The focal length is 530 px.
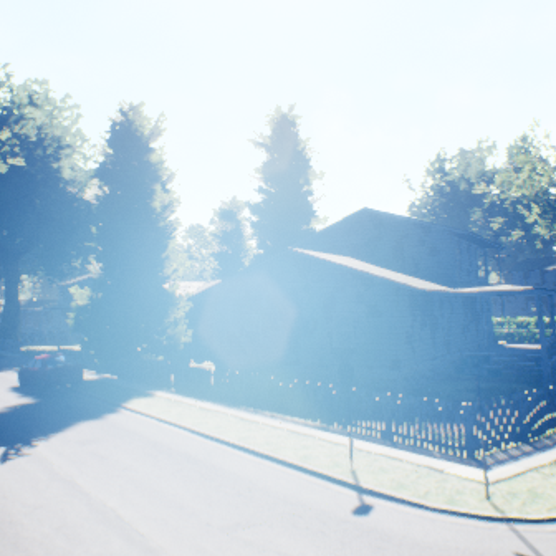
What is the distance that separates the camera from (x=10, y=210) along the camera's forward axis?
5133 cm

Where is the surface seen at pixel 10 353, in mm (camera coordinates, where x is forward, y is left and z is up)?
(51508, 26070, -7135)

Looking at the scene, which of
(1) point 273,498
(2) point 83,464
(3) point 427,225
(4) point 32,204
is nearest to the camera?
(1) point 273,498

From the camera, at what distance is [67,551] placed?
8.65 m

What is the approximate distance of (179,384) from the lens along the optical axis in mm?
25153

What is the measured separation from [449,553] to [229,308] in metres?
20.7

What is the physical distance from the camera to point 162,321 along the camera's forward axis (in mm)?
28698

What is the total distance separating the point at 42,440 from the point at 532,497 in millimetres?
12839

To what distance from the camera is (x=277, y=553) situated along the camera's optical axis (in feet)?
28.1

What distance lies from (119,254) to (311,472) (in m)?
20.0

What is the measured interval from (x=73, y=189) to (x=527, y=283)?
6520 cm

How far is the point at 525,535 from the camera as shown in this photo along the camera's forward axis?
9168mm

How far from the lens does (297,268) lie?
26.3 meters

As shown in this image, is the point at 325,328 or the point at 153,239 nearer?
the point at 325,328

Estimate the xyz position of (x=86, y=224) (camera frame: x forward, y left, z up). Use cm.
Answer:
(5783, 2140, 613)

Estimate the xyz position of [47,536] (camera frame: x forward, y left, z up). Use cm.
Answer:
(921, 387, -426)

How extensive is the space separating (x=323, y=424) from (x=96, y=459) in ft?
22.6

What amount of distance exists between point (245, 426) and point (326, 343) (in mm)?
8927

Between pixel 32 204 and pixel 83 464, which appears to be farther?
pixel 32 204

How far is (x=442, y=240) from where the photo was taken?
32.5 m

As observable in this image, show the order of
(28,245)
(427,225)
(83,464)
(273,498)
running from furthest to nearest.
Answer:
1. (28,245)
2. (427,225)
3. (83,464)
4. (273,498)

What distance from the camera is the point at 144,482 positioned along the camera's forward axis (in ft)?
39.5

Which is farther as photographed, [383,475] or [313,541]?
[383,475]
